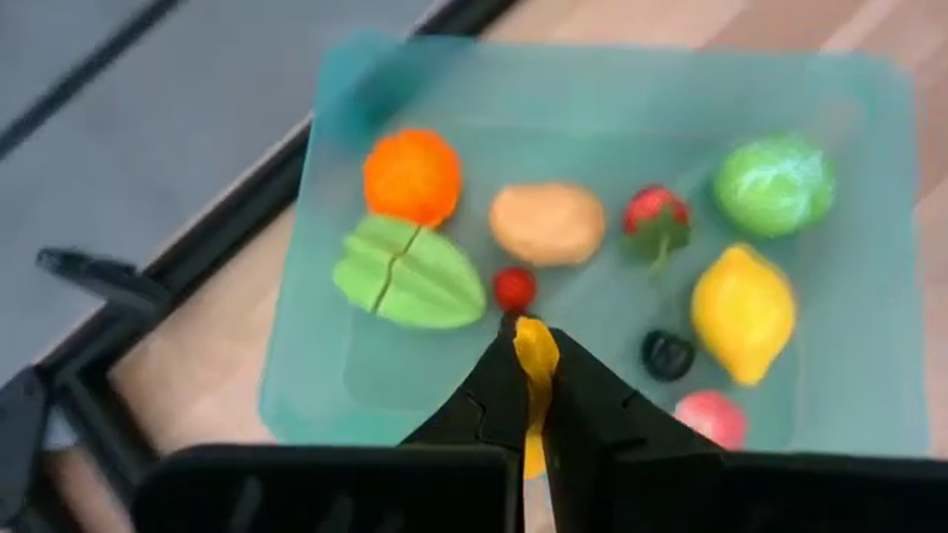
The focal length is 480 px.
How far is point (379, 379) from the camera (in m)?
0.25
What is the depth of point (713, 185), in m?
0.26
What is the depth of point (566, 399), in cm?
7.3
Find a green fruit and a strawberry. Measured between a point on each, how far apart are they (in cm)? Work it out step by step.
Green fruit: pixel (775, 182), depth ≈ 21.8 cm
Strawberry: pixel (656, 221), depth ≈ 23.6 cm
Difference in the image plane ≈ 5.1 cm
Depth difference = 23.6 - 21.8 = 1.8 cm
Total distance = √(difference in the image plane² + depth difference²) = √(5.1² + 1.8²) = 5.4 cm
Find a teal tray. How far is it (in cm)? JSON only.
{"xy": [616, 119], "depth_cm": 26.8}
